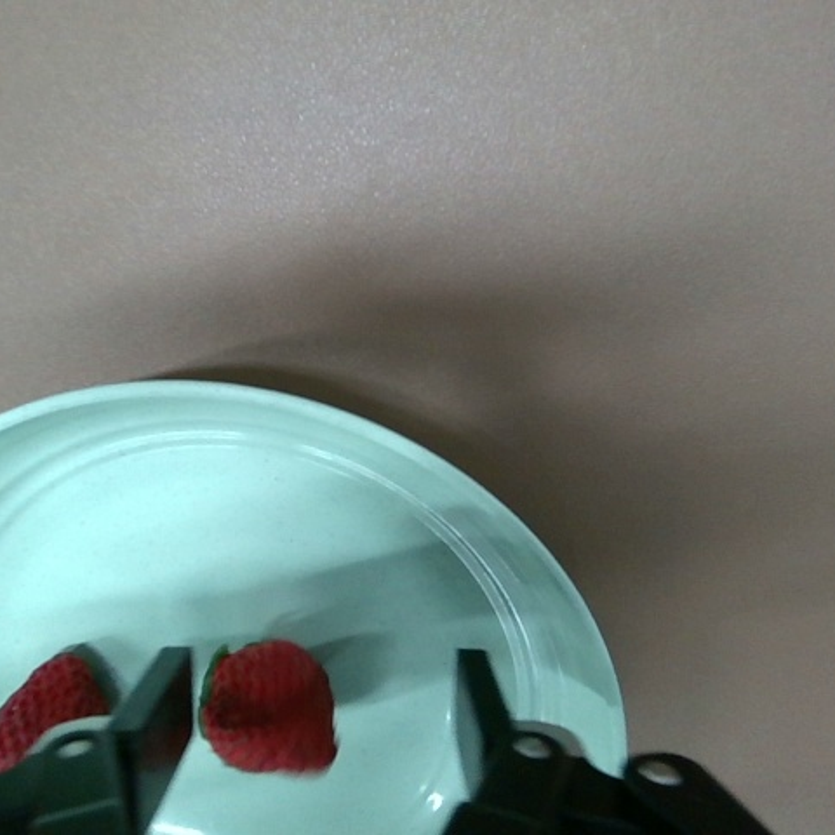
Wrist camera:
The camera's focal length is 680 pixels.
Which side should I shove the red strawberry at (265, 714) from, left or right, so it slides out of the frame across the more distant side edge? left
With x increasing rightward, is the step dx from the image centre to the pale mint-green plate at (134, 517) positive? no
